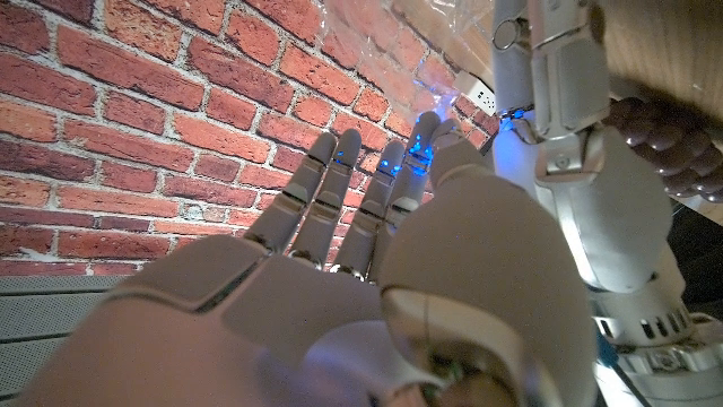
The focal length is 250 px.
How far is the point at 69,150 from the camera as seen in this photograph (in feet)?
1.47

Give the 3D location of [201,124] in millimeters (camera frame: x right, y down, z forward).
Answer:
(-329, -161, 502)

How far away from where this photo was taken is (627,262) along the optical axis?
13.0cm

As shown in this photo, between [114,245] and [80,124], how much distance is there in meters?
0.29

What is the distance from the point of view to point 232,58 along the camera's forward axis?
0.45 m

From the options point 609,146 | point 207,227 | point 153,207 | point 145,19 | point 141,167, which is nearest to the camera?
point 609,146

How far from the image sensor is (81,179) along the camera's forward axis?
18.98 inches

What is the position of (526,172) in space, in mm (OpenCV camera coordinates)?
(95, -22, 148)

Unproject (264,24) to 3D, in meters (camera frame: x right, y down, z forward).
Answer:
(-0.180, -0.307, 0.445)

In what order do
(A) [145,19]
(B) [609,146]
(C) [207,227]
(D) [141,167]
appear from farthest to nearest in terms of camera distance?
1. (C) [207,227]
2. (D) [141,167]
3. (A) [145,19]
4. (B) [609,146]

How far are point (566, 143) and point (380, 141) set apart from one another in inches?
24.45

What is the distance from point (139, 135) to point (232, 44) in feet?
0.78

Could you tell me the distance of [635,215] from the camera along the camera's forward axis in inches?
4.92

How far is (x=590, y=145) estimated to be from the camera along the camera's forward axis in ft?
0.40

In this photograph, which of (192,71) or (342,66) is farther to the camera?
(342,66)

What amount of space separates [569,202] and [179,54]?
1.851 ft

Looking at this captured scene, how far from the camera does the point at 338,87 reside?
1.875ft

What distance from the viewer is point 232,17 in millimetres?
420

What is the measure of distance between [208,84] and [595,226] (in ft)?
1.89

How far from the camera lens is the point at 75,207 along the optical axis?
1.678 ft

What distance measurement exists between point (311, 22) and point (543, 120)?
489 millimetres

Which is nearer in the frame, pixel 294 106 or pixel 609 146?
pixel 609 146

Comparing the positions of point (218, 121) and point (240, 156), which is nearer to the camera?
point (218, 121)
